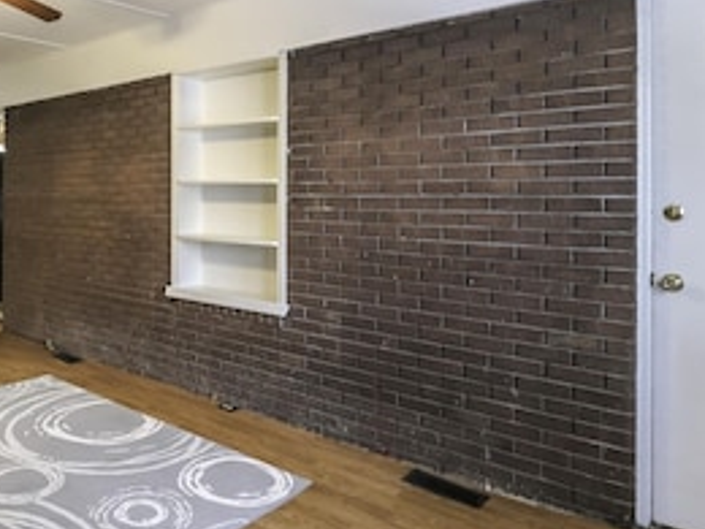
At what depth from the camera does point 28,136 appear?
16.9 feet

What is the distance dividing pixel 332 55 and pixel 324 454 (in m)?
2.03

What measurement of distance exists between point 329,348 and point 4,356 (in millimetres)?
2755

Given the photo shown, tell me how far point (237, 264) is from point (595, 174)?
89.0 inches

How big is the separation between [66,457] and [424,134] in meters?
2.27

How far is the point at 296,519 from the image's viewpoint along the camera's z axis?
2600 millimetres

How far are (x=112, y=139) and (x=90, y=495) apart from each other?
9.22 feet

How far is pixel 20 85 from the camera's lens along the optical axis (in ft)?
17.0

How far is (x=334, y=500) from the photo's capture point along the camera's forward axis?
2.80 meters

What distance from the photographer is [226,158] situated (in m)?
4.25

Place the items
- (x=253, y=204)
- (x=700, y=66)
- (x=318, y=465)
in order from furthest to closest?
(x=253, y=204) → (x=318, y=465) → (x=700, y=66)

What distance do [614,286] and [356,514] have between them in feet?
4.39

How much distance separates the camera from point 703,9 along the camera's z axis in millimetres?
2664

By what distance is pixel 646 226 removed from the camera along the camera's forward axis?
2.77 meters

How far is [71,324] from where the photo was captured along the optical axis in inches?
192

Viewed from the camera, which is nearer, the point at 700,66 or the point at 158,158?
the point at 700,66

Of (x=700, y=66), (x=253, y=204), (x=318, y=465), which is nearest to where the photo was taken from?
(x=700, y=66)

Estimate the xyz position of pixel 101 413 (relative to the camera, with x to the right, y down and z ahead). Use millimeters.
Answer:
(-1444, 853, 3544)

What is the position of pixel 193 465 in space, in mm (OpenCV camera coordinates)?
(-759, 938, 2987)

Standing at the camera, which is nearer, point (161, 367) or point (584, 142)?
point (584, 142)

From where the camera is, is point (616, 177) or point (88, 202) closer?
point (616, 177)

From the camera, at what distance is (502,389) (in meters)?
3.04

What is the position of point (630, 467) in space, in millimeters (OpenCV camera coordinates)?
(1012, 778, 2798)
